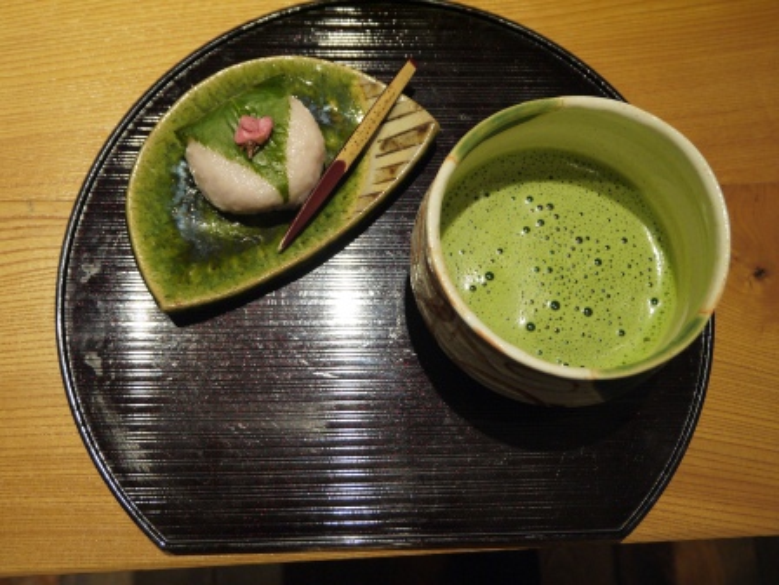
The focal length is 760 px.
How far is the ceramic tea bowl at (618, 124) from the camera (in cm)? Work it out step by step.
Edge pixels: (410, 251), (729, 251)
True size ≈ 13.3 cm
Apparent size = 729 - 410 = 319 px
Depth = focal length * true size / apparent size = 760 * 13.3 / 319 = 31.7 cm
